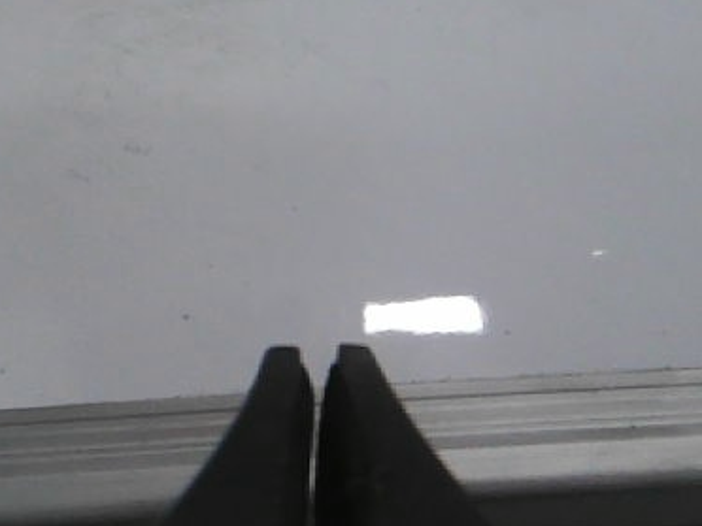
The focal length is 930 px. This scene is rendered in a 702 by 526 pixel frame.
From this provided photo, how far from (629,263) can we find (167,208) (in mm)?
94

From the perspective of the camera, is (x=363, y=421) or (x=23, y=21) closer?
(x=363, y=421)

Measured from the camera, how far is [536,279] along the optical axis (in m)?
0.190

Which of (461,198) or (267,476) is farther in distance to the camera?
(461,198)

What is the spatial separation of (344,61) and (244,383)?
0.225 feet

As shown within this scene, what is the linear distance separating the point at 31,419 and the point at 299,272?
57 millimetres

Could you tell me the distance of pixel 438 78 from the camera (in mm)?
192

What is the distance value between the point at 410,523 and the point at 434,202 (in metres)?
0.118

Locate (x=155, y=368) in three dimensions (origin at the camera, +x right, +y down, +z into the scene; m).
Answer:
(-0.038, 0.020, 0.183)

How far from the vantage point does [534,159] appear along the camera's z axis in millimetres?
191

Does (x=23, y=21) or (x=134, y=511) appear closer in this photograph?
(x=134, y=511)

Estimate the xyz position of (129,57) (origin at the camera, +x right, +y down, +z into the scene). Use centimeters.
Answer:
(-4.7, -4.3, 19.2)

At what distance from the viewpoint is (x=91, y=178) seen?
19.1 centimetres

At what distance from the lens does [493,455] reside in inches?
7.11

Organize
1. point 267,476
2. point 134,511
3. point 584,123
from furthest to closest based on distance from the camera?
point 584,123, point 134,511, point 267,476

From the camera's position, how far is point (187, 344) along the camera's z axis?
0.606 ft

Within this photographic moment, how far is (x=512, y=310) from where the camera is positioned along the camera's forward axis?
188 millimetres

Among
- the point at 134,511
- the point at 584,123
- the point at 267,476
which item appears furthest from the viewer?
the point at 584,123

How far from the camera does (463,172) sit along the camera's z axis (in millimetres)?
192

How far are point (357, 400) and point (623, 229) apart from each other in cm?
10.9

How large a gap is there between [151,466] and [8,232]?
5.7 cm

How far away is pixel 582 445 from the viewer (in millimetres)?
183

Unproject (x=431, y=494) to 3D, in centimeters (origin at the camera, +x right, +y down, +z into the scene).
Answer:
(0.7, 2.0, 8.3)
